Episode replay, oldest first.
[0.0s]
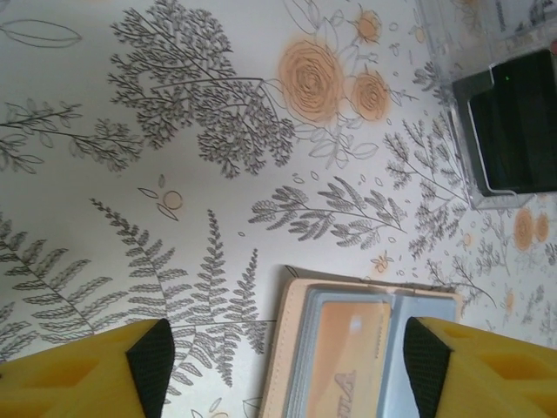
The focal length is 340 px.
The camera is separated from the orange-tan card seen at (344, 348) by 17.3 centimetres.
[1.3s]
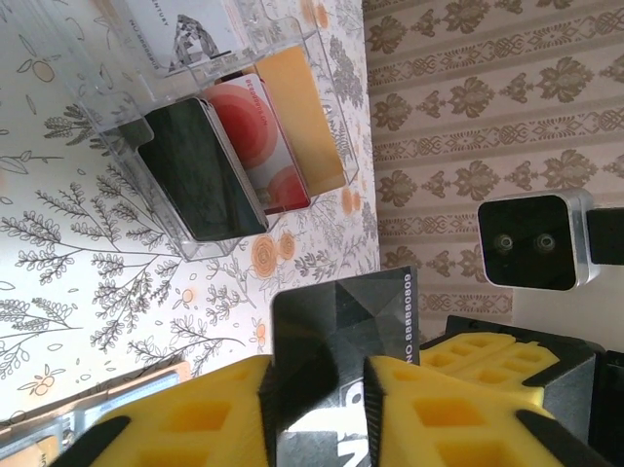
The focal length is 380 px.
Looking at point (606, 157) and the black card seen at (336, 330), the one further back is point (606, 157).
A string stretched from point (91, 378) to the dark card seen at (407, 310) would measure 17.2 centimetres.
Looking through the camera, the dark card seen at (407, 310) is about 11.2 centimetres away.
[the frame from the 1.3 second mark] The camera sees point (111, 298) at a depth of 20.6 centimetres.
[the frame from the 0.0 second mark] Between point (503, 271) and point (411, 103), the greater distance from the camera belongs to point (503, 271).
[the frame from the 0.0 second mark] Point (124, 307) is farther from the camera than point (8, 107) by 2.0 centimetres.
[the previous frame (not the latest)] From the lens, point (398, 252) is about 21.0 centimetres away.
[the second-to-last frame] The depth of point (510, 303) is 29.7 centimetres.
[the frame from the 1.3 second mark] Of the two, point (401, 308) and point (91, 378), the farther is point (91, 378).
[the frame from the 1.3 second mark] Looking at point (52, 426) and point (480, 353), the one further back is point (52, 426).
